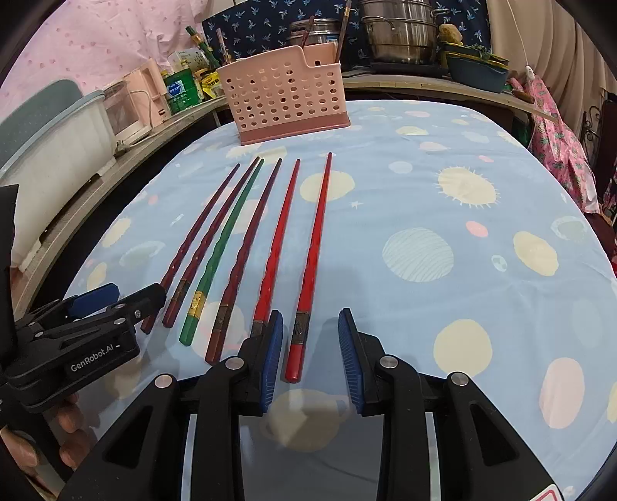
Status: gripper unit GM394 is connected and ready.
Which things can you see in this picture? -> I can see chopsticks, a spotted tablecloth, a pink holder, metal pots, a dark blue bowl, plastic tubs, curtains and a black gripper.
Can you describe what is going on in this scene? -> A black gripper reaches over a table covered with a light blue, spotted cloth, where several chopsticks are laid out side by side. Behind them stands a pink holder with holes in it, and kitchen items such as metal pots sit on a shelf around the table.
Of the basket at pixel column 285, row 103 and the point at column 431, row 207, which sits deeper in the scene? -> the basket at pixel column 285, row 103
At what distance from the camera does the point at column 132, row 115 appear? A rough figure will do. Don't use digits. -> forty-nine centimetres
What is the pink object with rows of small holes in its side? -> It is a plastic basket-like holder with utensils standing in it.
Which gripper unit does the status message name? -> GM394
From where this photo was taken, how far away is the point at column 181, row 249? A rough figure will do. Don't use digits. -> twenty centimetres
